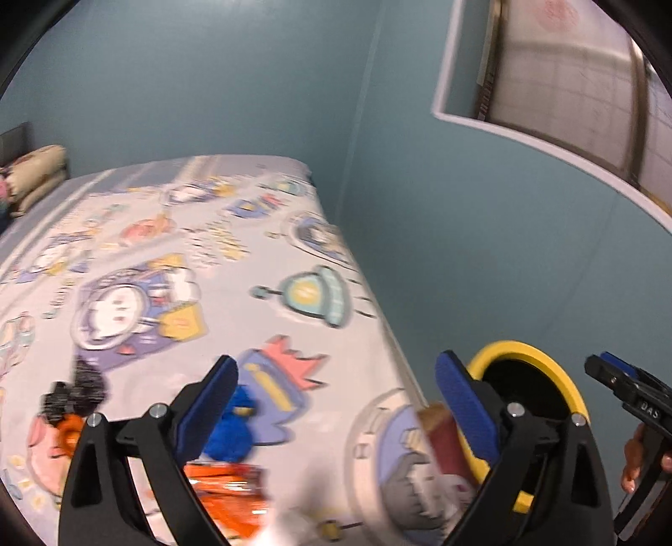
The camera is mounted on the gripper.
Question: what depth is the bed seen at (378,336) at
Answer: 40.0 cm

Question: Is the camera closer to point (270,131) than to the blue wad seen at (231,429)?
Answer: No

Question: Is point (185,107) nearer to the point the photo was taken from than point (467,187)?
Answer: No

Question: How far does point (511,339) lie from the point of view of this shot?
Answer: 49.6 cm

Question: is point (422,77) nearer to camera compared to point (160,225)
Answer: No

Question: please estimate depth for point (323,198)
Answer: 165.4 cm

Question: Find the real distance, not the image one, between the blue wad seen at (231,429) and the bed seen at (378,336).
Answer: 26.0 cm

